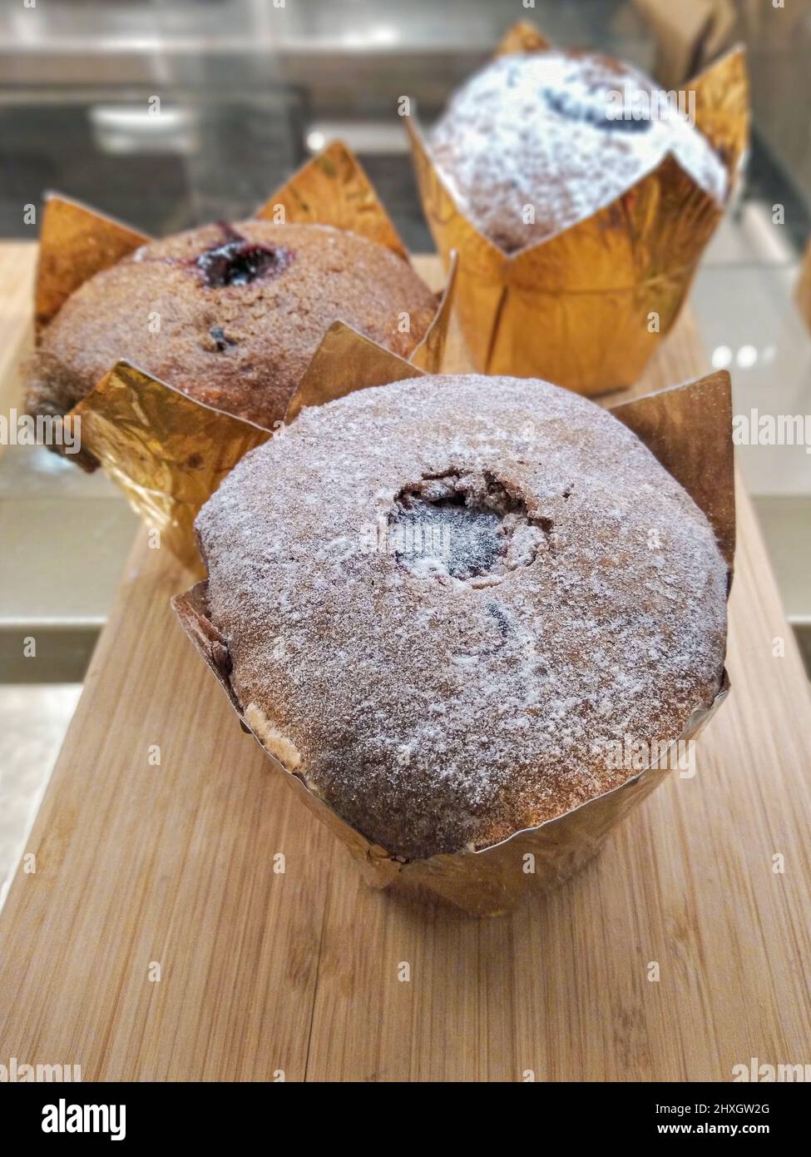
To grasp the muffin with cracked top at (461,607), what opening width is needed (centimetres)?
Approximately 8.4 centimetres.
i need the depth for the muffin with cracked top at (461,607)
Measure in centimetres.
Approximately 23.9 centimetres.
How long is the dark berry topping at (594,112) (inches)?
Approximately 1.1 inches.
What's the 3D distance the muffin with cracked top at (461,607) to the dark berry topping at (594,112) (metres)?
Approximately 0.171 metres.
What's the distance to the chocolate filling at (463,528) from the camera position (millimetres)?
Approximately 253 millimetres.
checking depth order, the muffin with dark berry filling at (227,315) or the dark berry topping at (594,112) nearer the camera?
The muffin with dark berry filling.
